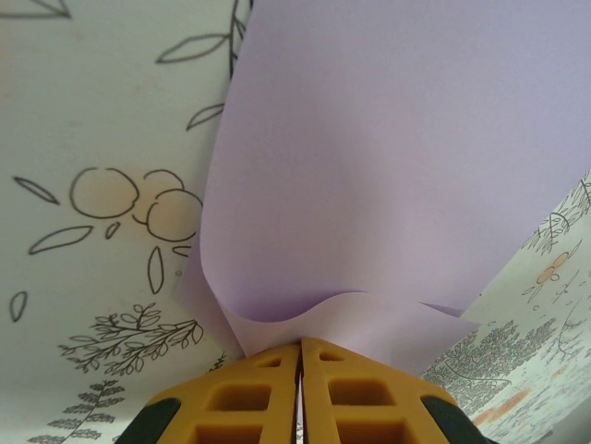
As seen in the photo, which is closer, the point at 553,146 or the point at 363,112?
the point at 363,112

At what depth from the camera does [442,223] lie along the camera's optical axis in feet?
0.297

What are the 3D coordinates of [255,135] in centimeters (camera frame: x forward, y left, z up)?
(5.4, 0.5, 1.3)

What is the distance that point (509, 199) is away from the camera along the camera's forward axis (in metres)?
0.099

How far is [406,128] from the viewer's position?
0.223ft

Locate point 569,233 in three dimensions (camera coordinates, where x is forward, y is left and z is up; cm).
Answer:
(13.1, -10.1, -0.4)

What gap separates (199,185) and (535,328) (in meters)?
0.198

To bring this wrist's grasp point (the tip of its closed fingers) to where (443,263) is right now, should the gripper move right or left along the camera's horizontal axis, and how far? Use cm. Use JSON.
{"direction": "right", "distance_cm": 4.1}

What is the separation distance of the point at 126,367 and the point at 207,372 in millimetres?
19

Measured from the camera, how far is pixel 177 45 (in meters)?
0.043

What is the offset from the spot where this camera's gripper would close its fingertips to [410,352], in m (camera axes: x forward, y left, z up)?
(0.034, -0.040, -0.011)

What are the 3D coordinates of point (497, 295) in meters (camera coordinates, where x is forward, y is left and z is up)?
(0.133, -0.076, -0.027)

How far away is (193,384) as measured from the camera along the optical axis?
0.069 m

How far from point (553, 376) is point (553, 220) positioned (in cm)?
24.1

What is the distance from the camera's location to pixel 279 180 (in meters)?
0.061

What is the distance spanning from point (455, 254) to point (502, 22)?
0.194 feet

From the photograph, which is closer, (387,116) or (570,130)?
(387,116)

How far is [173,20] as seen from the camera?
0.041 meters

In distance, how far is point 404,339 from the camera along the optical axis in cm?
11.9

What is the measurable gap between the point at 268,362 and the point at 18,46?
68 mm

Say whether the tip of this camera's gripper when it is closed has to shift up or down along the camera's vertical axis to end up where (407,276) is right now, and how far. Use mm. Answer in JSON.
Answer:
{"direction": "up", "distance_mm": 21}

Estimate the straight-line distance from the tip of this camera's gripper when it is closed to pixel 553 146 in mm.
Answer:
86

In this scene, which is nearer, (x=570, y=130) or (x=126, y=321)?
(x=126, y=321)

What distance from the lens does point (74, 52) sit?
3.9 centimetres

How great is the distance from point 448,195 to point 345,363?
45 mm
